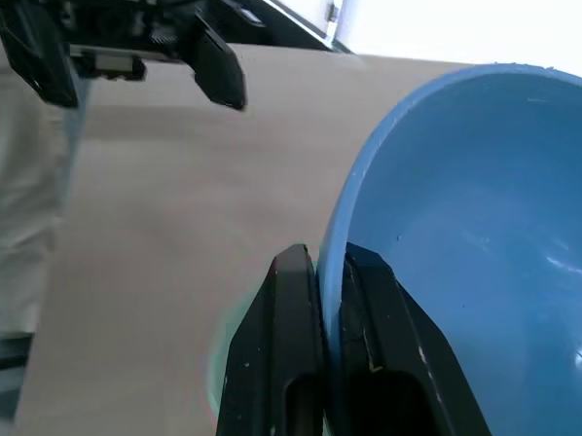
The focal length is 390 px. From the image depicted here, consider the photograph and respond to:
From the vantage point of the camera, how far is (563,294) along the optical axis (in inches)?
5.37

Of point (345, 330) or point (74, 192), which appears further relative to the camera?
point (74, 192)

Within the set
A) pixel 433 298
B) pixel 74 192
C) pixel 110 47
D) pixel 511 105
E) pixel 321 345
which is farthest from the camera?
pixel 74 192

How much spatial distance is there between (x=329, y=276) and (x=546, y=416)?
0.364ft

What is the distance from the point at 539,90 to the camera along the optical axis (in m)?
0.10

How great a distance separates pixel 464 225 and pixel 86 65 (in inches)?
8.11

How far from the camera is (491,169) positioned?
12.4cm

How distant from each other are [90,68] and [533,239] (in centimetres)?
22.9

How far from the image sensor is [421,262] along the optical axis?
0.423 ft

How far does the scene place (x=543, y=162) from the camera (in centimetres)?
12.3

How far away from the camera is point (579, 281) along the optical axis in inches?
5.33

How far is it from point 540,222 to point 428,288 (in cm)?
4.6

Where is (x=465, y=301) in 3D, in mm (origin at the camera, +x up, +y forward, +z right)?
(-29, 134, 61)

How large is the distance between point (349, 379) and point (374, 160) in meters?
0.04

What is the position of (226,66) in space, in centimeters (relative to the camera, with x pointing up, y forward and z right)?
(8.0, 20.1, -3.4)

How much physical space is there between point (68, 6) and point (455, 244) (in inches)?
7.83

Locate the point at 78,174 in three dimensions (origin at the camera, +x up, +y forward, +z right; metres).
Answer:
(0.038, 0.333, -0.188)

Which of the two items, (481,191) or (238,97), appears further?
(238,97)

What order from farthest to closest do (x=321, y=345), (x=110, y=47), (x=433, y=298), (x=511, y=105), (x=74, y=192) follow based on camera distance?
1. (x=74, y=192)
2. (x=110, y=47)
3. (x=433, y=298)
4. (x=511, y=105)
5. (x=321, y=345)

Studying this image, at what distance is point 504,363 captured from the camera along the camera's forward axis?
0.13m

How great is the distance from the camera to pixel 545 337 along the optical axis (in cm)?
13.5

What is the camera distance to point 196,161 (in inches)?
14.68

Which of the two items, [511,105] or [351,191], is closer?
[351,191]
